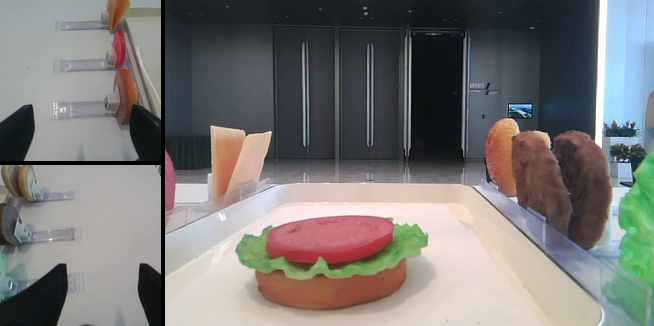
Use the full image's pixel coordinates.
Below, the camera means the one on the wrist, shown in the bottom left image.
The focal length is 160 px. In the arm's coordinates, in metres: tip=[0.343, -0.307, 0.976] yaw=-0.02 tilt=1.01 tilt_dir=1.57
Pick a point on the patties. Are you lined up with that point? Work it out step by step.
Patties: at (5, 228)
Where the gripper would land if lowered vertically: (105, 323)
Error right in the image ≈ -0.192 m
Error up in the image ≈ 0.155 m
Image right, in the arm's axes = (cos(yaw), sin(yaw)) = (cos(-0.02), sin(-0.02)) = (1.000, -0.020)
Image up, in the arm's axes = (-sin(yaw), cos(yaw)) = (0.020, 1.000)
Move = error right × image right + error up × image up = -0.192 × (1.000, -0.020) + 0.155 × (0.020, 1.000) = (-0.189, 0.159) m
Target = tip + move = (0.343, -0.307) + (-0.189, 0.159) = (0.154, -0.148) m
Distance to move = √((-0.189)² + 0.159²) = 0.247 m
Lined up (within 0.02 m)? 0.247 ≥ 0.02, so no
